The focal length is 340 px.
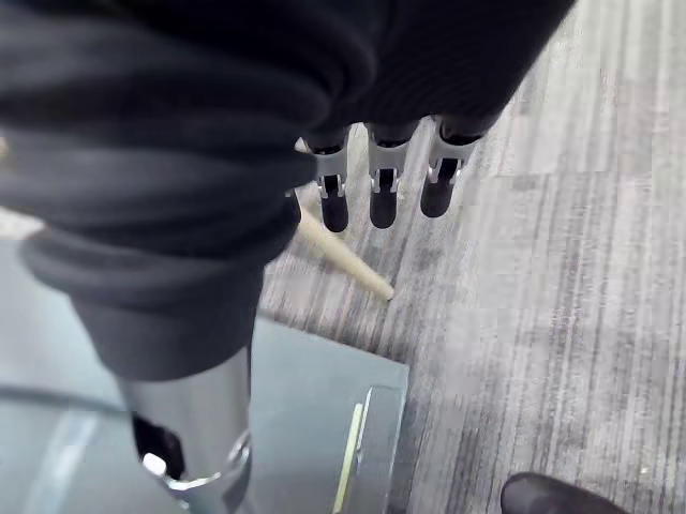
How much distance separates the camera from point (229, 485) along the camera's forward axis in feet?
0.264

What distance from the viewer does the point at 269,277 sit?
2.034 feet

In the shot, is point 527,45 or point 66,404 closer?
point 527,45

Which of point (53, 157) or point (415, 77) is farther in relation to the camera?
point (415, 77)

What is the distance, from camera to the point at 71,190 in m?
0.045

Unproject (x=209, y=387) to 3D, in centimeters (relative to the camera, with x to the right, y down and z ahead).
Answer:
(-2.2, 2.1, 6.3)

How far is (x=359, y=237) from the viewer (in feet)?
1.803

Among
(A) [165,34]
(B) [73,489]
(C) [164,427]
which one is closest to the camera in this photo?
(A) [165,34]

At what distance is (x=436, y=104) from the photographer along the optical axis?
0.267ft

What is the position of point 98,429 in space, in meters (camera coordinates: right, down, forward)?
(-0.096, 0.066, 0.143)

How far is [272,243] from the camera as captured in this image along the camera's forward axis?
0.202 feet

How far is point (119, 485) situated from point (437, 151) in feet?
0.644

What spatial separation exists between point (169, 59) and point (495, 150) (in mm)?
551

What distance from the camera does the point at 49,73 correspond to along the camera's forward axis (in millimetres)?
38

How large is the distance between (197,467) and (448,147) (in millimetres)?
129

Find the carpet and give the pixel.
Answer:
(557, 269)

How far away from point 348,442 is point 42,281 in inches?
11.48

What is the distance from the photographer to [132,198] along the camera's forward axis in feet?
0.150
